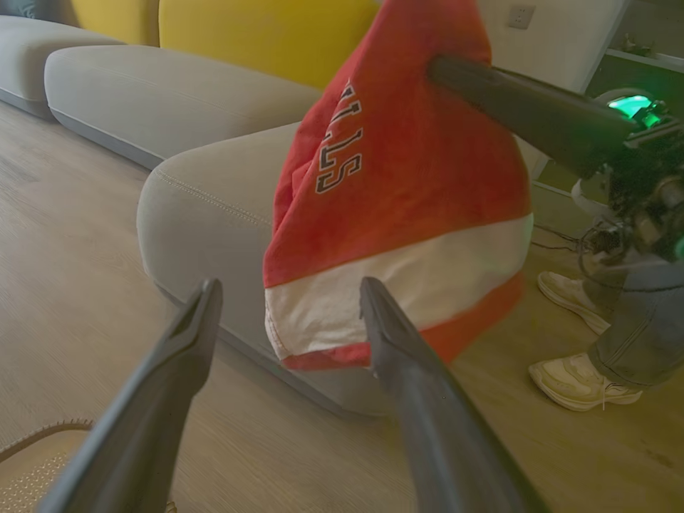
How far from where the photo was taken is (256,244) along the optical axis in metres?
0.498

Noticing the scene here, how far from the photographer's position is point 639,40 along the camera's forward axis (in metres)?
1.245

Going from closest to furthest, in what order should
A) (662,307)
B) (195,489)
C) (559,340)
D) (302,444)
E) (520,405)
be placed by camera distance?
(195,489) → (302,444) → (662,307) → (520,405) → (559,340)

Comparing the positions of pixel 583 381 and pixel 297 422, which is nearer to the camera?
pixel 297 422

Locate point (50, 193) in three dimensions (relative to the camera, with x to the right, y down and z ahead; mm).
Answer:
(-928, -200, 987)

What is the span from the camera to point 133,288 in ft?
2.523

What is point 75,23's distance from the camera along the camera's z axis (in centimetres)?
172.8

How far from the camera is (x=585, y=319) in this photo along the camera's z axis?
1059 millimetres

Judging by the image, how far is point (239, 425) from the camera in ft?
1.941

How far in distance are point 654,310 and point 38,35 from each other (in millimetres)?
2221

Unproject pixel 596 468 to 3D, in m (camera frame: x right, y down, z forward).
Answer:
(0.482, 0.403, 0.707)

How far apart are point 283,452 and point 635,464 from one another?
0.699m

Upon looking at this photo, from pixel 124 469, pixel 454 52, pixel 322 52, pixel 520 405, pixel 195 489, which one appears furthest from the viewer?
pixel 322 52

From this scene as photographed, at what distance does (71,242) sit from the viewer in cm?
83.8

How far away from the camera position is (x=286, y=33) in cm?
136.0

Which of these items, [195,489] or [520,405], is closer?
[195,489]

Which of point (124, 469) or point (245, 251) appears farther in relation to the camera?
point (245, 251)

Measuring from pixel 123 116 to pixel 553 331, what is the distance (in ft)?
4.936

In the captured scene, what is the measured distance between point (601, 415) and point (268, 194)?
2.836 ft

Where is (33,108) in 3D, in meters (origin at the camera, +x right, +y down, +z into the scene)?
(-1.362, -0.657, 1.340)

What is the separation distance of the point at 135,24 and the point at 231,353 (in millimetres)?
1802

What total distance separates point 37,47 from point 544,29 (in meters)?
2.063

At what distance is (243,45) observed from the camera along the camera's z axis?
1433 mm
